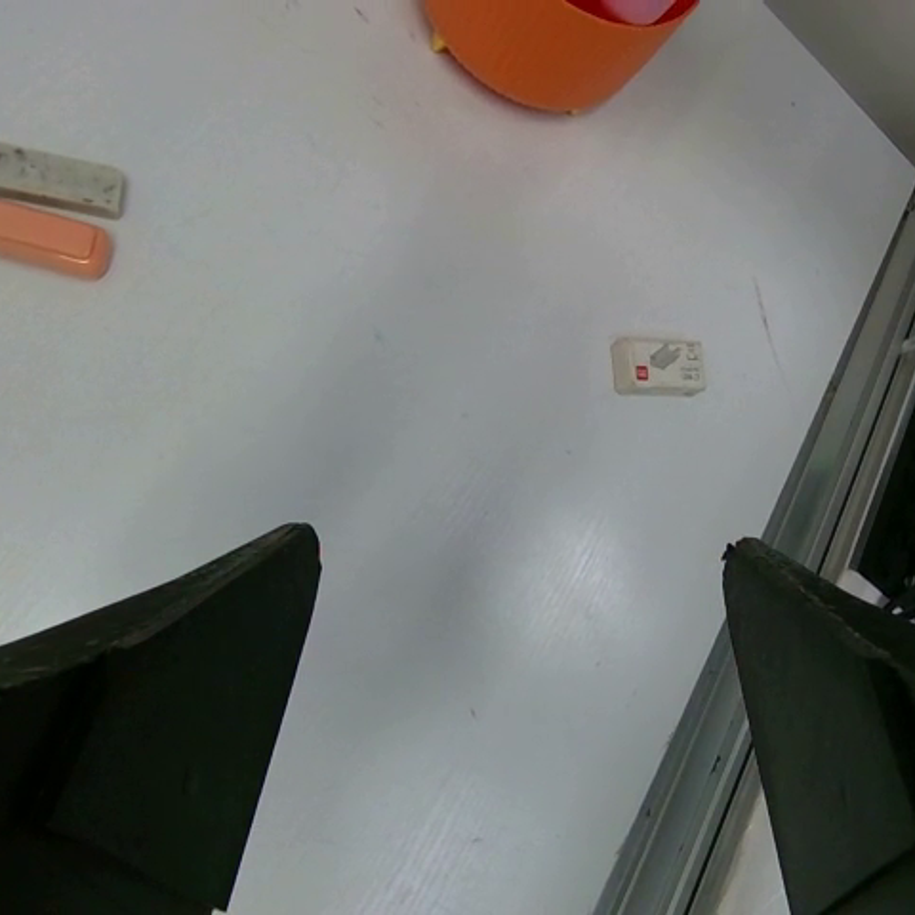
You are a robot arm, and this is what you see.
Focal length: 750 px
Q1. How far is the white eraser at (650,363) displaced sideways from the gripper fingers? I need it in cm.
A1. About 6.4 centimetres to the right.

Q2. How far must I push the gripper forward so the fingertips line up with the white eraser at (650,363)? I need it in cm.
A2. The white eraser at (650,363) is 24.0 centimetres ahead.

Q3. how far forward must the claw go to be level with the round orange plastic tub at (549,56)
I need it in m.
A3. 0.319 metres or so.

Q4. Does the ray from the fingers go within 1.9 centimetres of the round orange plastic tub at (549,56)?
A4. No.

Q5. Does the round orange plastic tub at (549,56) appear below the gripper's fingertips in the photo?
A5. No.

